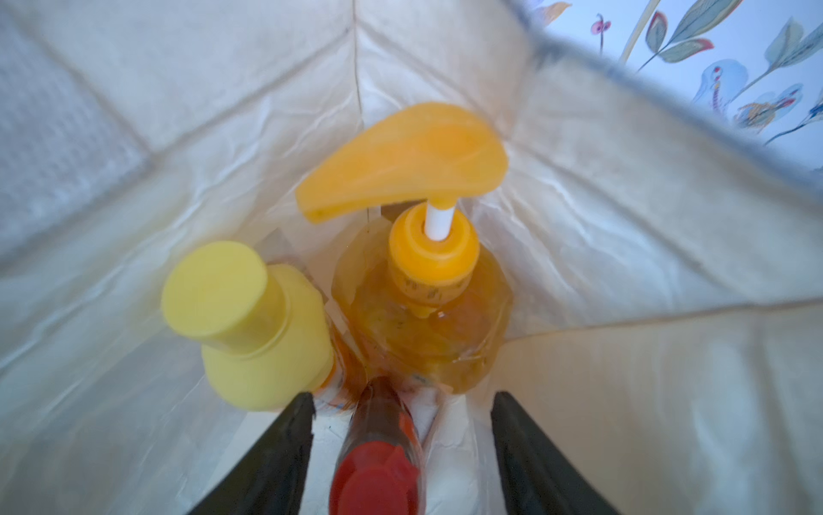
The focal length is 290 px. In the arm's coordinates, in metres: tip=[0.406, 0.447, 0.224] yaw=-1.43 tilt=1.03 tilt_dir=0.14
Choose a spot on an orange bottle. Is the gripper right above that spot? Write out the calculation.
Orange bottle: pixel (421, 292)
Spot straight below the gripper: (403, 417)
Offset right in the picture ≈ 0.006 m
Offset up in the picture ≈ 0.036 m
Picture right, in the arm's axes = (cos(yaw), sin(yaw)) = (cos(-1.43), sin(-1.43)) = (0.140, -0.990)
Picture up, in the arm's axes = (-sin(yaw), cos(yaw)) = (0.990, 0.140)
Move = offset right * picture right + offset up * picture up = 0.006 * (0.140, -0.990) + 0.036 * (0.990, 0.140) = (0.036, -0.001) m
Goal = tip + move = (0.406, 0.447) + (0.036, -0.001) = (0.442, 0.446) m
Distance to move = sqrt(0.036^2 + (-0.001)^2) = 0.036 m
Lined up (within 0.02 m)? 0.036 >= 0.02, so no
